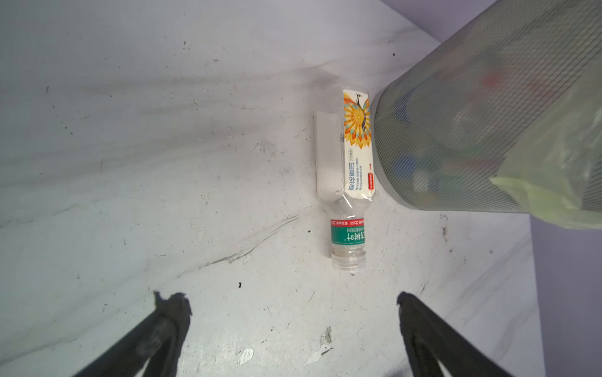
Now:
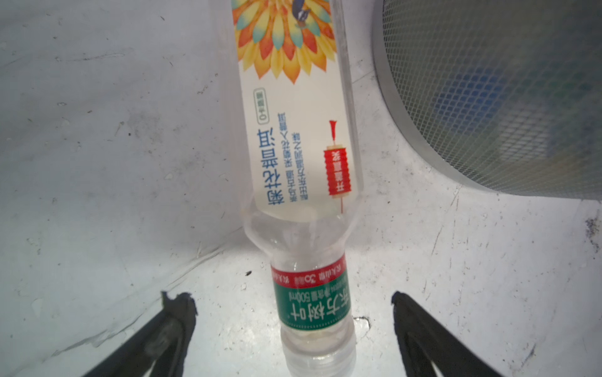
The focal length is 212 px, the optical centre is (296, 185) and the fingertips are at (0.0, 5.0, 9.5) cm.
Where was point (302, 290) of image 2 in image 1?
[352, 227]
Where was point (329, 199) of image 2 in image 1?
[368, 191]
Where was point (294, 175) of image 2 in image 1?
[359, 180]
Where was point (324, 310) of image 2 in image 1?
[360, 236]
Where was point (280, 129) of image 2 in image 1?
[356, 163]
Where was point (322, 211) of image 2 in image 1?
[365, 195]
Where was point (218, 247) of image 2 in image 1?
[296, 215]
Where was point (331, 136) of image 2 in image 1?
[369, 169]
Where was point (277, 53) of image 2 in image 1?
[357, 138]
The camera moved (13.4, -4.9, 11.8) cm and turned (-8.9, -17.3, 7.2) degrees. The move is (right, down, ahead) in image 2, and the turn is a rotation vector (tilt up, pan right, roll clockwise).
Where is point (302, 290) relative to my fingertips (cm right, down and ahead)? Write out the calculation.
In image 1: (352, 227)
Lens distortion: small
With the camera's turn undone = (352, 227) rotated by (8.9, 17.3, -7.2) degrees = (431, 184)
Disparity in x = 431 - 302 = 129 px
Pixels from centre = 431 - 296 = 135 px
Depth = (focal length * move right - pixels from centre * move ahead) / disparity = (212 * 13.4 - 135 * 11.8) / 129 = (2840.8 - 1593) / 129 = 1247.8 / 129 = 9.7 cm
Right of the camera: about 0.3 cm
Down from the camera: about 4.5 cm
Offset = (right, down, depth) - fingertips = (0.3, 4.5, 9.7) - (0.0, 5.0, 9.5) = (0.3, -0.5, 0.2) cm
Between the fingers? yes
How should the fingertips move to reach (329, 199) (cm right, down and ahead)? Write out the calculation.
In image 1: (368, 191)
Lens distortion: small
With the camera's turn undone = (368, 191) rotated by (8.9, 17.3, -7.2) degrees = (450, 141)
Disparity in x = 450 - 329 = 121 px
Pixels from centre = 450 - 296 = 154 px
Depth = (focal length * move right - pixels from centre * move ahead) / disparity = (212 * 13.4 - 154 * 11.8) / 121 = (2840.8 - 1817.2) / 121 = 1023.6 / 121 = 8.5 cm
Right of the camera = (x - centre x) * depth / focal length = (329 - 296) * 8.5 / 212 = 1.3 cm
Down from the camera = (y - centre y) * depth / focal length = (199 - 185) * 8.5 / 212 = 0.6 cm
Offset = (right, down, depth) - fingertips = (1.3, 0.6, 8.5) - (0.0, 5.0, 9.5) = (1.3, -4.4, -1.0) cm
Between the fingers? no
